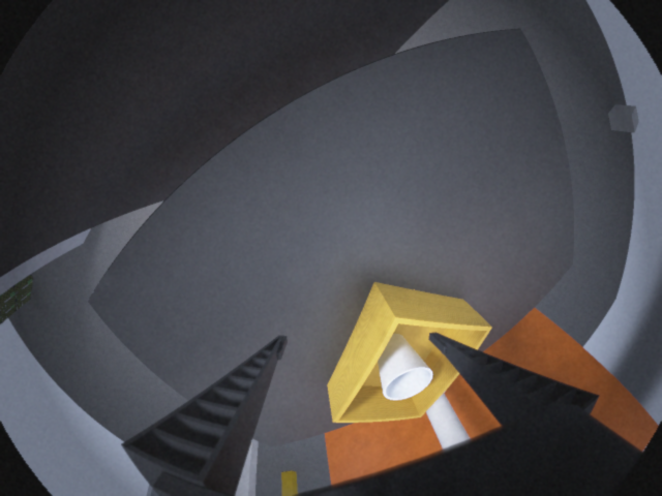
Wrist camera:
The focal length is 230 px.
I need to know which is nearer the camera, the spot at pixel x=328, y=416 or the spot at pixel x=311, y=178.
The spot at pixel x=311, y=178.
Give the depth of the cup near x=398, y=364 relative to the camera.
About 26.4 cm.
Is the bin near x=373, y=339 less than 16 cm from the camera?
no
Is the spot at pixel x=205, y=85 nearer to the camera than the spot at pixel x=243, y=117, or the other way round?
The spot at pixel x=205, y=85 is the nearer one.
